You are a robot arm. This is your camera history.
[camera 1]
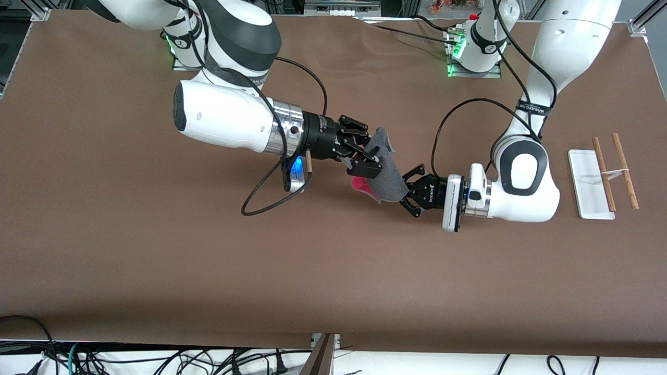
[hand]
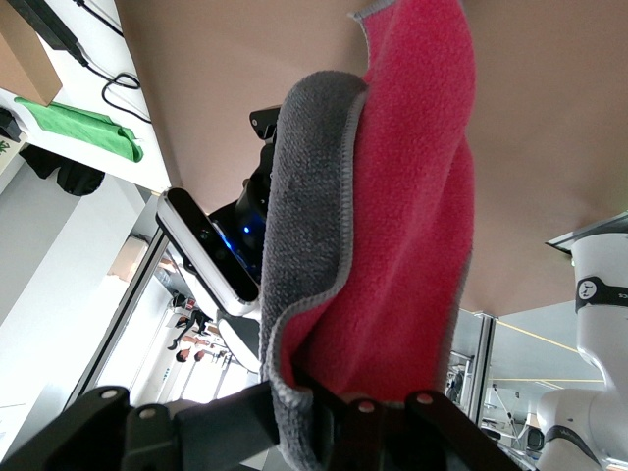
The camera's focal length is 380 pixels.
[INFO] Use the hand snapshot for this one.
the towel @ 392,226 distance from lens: 14.3 centimetres
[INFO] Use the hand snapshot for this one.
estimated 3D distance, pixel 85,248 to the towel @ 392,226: 292.5 centimetres
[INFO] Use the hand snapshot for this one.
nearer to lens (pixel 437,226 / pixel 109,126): Pixel 437,226
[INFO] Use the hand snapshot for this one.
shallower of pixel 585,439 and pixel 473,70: Pixel 473,70
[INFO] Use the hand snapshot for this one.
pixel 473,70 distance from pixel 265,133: 20.3 centimetres
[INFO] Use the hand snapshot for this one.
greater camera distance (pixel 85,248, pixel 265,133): Pixel 85,248
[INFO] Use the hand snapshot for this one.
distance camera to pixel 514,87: 50.7 centimetres
